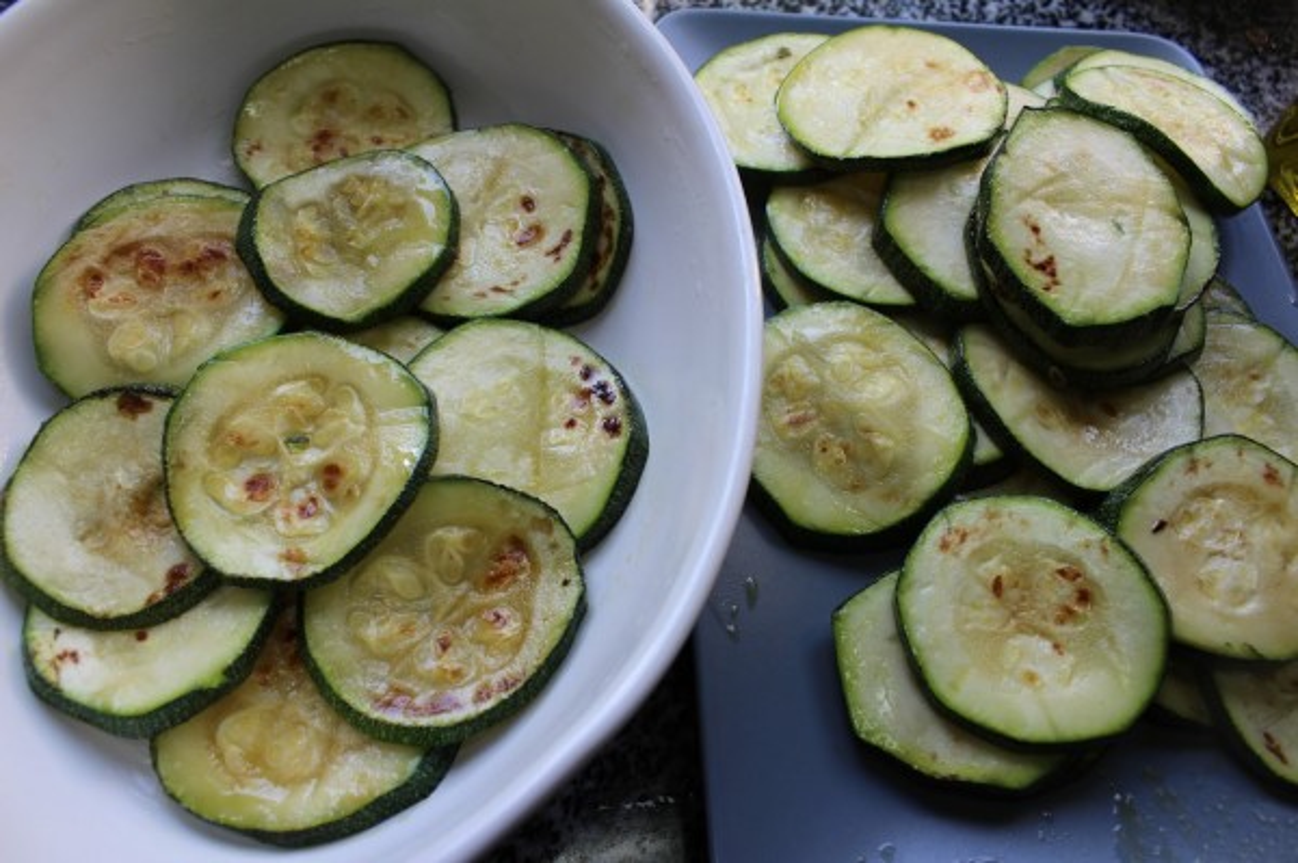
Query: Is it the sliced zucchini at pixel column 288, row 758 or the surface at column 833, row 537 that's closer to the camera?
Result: the sliced zucchini at pixel column 288, row 758
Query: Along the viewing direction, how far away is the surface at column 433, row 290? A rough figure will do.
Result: 43 cm
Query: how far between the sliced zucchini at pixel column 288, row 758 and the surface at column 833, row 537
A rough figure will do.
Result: 15 cm
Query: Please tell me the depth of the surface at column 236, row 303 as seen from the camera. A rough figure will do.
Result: 42 cm
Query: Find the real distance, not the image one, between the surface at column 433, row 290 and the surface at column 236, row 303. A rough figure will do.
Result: 5 cm
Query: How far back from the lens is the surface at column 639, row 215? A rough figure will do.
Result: 43 cm
